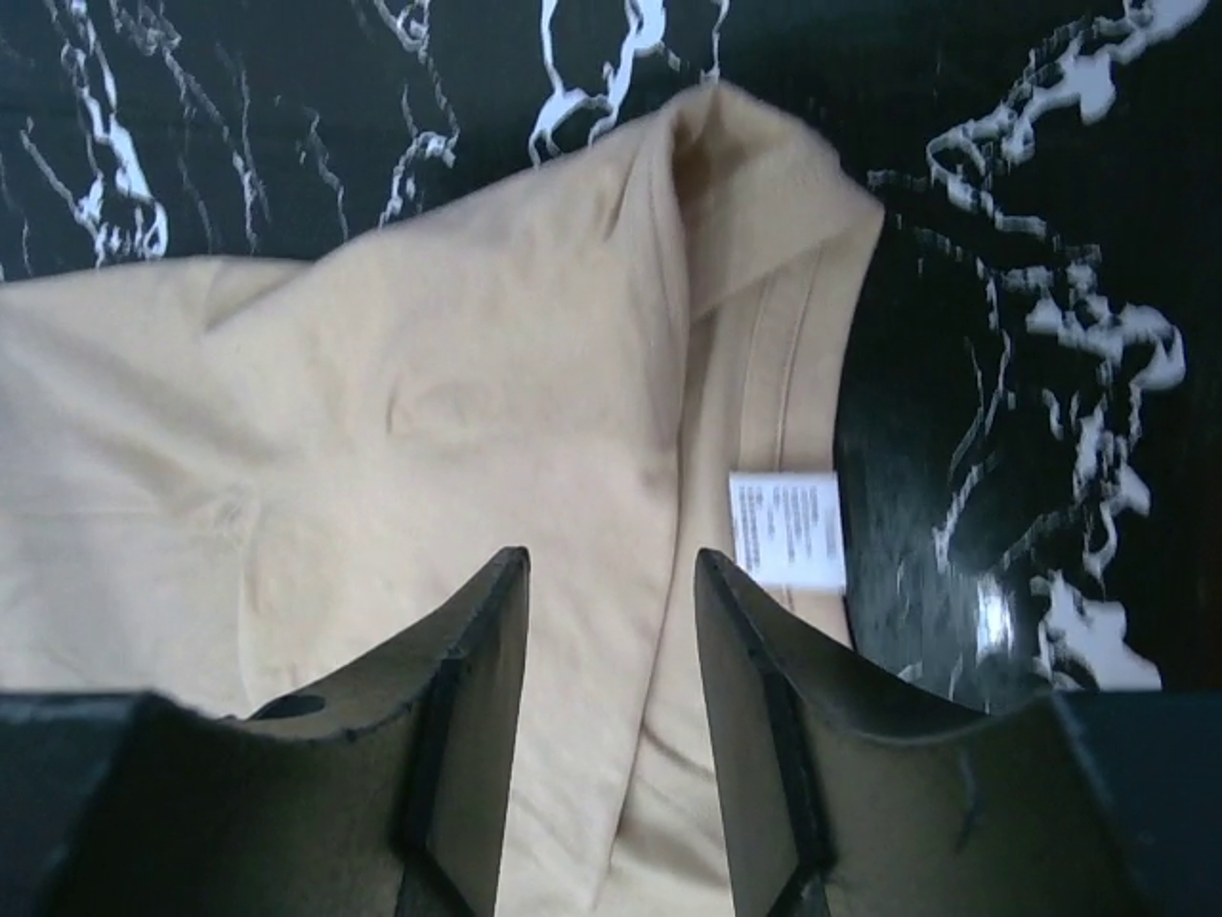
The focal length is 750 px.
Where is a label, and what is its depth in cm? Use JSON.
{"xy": [783, 514], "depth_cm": 19.5}
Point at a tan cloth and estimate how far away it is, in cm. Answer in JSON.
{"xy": [260, 459], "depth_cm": 29.6}
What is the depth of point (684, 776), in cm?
24.7
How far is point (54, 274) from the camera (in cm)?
32.6
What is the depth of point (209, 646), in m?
0.36
